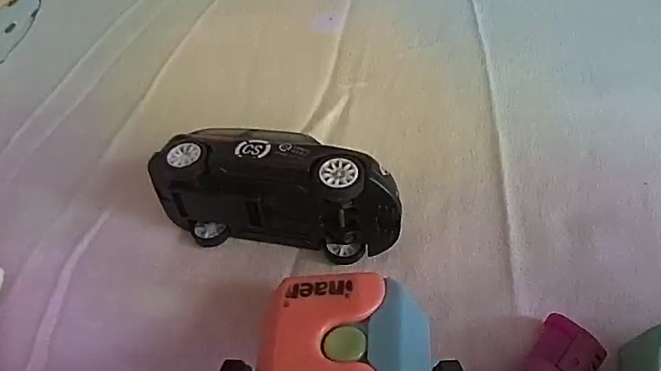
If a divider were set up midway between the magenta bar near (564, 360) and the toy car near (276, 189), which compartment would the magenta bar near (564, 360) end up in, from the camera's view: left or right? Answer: right
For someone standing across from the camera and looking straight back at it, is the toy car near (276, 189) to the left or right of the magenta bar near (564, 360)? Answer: right
